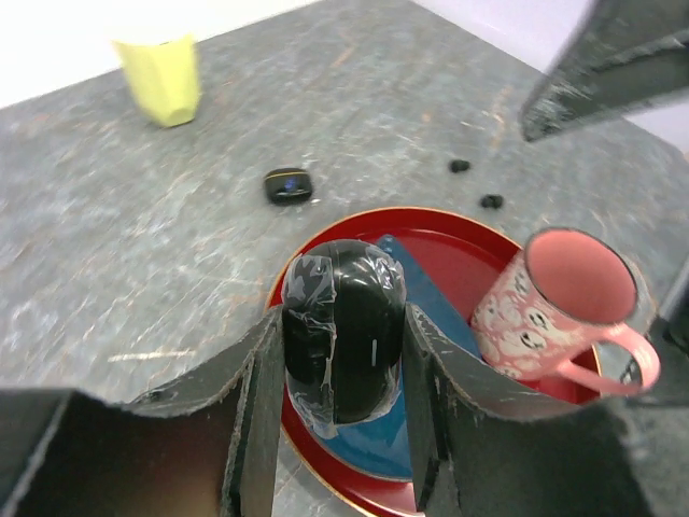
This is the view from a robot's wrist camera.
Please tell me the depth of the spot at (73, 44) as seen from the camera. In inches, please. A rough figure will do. 21 inches.
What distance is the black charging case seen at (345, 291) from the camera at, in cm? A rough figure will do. Estimated at 13 centimeters.
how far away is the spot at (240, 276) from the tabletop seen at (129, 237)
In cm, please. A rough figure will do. I'd say 12 centimeters.
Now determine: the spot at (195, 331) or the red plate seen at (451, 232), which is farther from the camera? The red plate seen at (451, 232) lies farther out.
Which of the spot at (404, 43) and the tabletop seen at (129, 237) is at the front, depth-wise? the tabletop seen at (129, 237)
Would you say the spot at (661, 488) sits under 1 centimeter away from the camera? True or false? false
